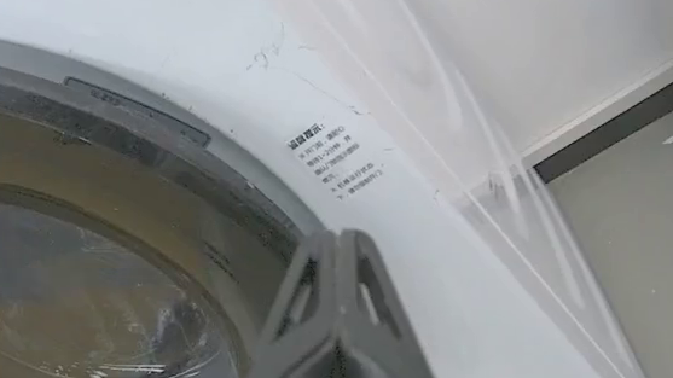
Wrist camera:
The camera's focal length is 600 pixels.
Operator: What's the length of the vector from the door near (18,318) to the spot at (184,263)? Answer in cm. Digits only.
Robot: 21.7
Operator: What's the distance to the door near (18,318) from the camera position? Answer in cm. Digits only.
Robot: 45.0
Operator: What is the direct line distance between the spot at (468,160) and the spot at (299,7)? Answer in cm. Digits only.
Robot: 20.6
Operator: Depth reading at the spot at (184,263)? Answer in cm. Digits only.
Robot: 32.1
